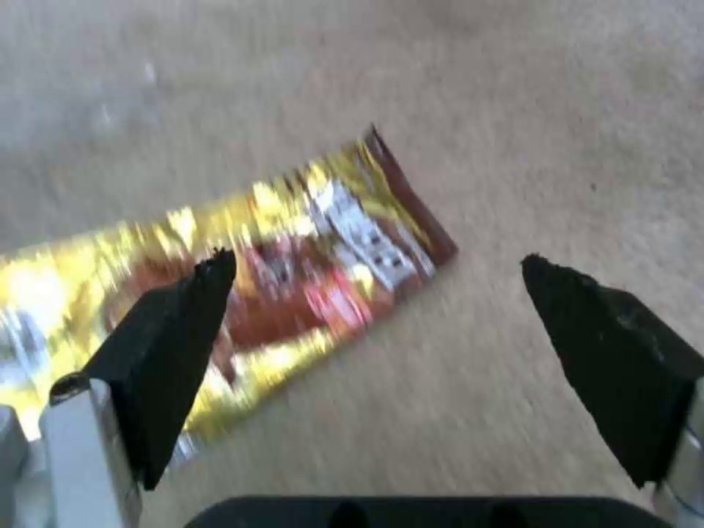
**From this vantage point, how far off is point <449, 83>? (in centimetres)**
29

**From this vantage point, how far off is point <565, 484>? (in centimetres)**
15

**From this vantage point, how far off is point <592, 469>? (in centimetres)**
16

**From this vantage point, how far off is point <349, 375>? (in centimetres)**
17

**From this vantage point, how far off is point <617, 24>? (in centimetres)**
39

**From this vantage point, how far off is point <285, 444>? (in centimetres)**
15

**Depth reading at point <415, 174>? (in centimetres)**
24

